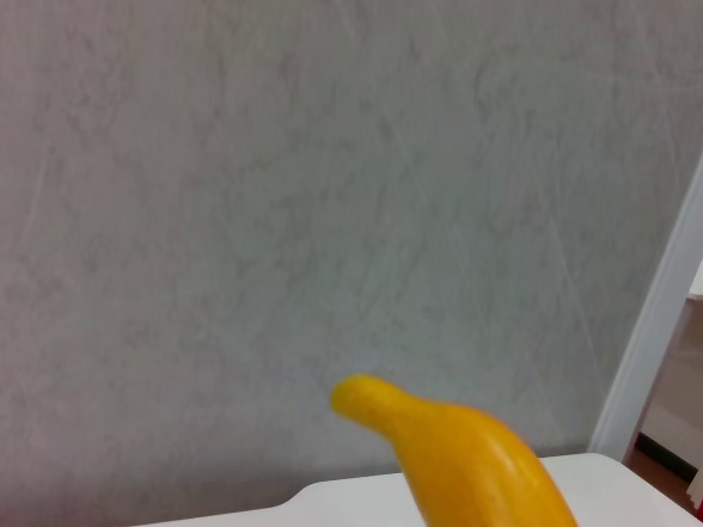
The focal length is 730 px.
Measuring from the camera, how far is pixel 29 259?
466 mm

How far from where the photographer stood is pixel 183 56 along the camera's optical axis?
464mm

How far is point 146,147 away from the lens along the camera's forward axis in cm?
47.4

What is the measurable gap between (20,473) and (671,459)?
2158 millimetres

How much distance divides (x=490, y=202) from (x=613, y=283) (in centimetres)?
20.6

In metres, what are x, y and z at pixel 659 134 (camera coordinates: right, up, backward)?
(0.293, 0.123, -0.705)

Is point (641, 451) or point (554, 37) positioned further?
point (641, 451)

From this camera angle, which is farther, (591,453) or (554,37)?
(591,453)

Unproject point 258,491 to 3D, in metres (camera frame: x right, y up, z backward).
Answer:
(-0.080, -0.199, -0.631)

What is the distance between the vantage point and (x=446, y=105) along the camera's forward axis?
0.574m

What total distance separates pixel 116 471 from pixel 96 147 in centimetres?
25.1

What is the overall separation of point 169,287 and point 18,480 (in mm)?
174

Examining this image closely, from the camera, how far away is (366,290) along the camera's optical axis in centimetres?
60.4

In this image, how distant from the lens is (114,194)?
1.559 ft

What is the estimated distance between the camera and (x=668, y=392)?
2.229 metres

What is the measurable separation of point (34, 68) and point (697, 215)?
2.136 feet

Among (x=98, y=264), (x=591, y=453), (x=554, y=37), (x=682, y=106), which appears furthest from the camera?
(x=591, y=453)

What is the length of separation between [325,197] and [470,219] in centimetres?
14.5

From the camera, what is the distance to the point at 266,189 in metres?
0.525

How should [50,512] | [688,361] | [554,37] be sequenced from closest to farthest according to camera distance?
[50,512], [554,37], [688,361]

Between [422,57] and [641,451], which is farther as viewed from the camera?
[641,451]

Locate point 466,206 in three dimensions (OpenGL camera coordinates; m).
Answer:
(0.098, 0.049, -0.622)

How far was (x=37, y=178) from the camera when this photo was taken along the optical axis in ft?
1.476
